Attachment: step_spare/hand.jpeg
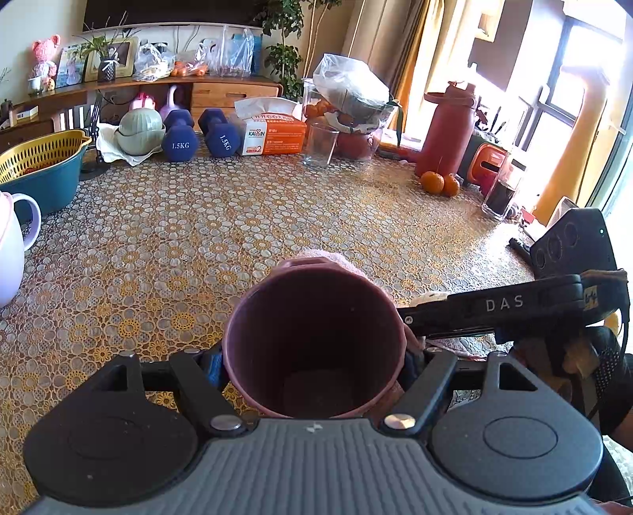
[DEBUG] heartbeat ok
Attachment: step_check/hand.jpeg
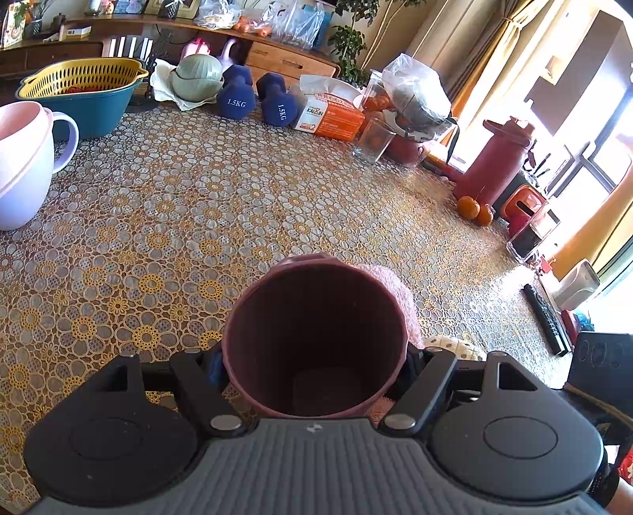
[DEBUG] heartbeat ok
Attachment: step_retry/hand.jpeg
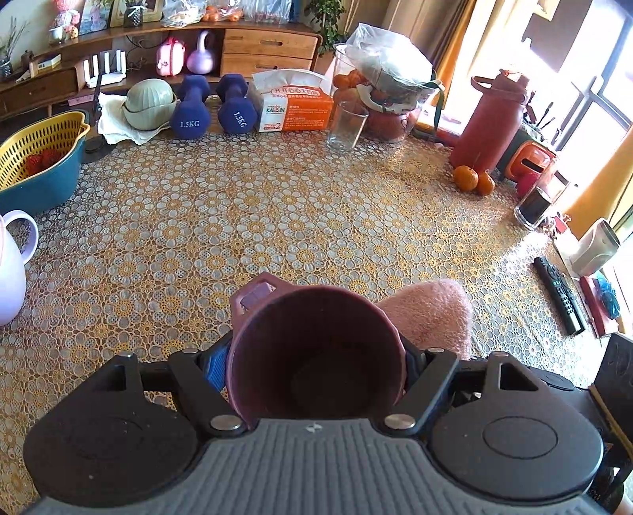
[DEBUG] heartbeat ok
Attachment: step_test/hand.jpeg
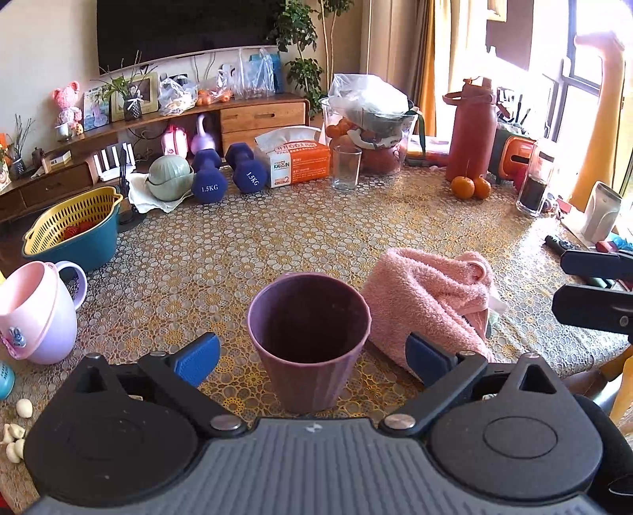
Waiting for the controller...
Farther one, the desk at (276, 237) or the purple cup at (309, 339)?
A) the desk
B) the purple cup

A) the desk

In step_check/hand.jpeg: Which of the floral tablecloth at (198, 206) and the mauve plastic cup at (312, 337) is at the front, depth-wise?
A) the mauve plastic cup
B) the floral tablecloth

A) the mauve plastic cup

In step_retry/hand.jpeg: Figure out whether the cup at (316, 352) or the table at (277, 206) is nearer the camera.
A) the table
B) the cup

B) the cup

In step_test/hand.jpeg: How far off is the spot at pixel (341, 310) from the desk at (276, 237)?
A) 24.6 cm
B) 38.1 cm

A) 24.6 cm

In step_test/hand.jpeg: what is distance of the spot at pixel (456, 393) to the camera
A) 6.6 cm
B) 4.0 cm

A) 6.6 cm

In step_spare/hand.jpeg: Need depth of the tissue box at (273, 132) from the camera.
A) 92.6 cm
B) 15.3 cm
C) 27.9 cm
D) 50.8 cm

D) 50.8 cm

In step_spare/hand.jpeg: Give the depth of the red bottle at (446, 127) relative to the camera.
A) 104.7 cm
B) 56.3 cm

B) 56.3 cm

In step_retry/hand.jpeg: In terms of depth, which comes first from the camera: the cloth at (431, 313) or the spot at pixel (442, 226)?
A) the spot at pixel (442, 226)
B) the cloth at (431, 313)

B) the cloth at (431, 313)

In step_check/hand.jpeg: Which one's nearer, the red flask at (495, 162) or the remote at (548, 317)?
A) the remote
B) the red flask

A) the remote

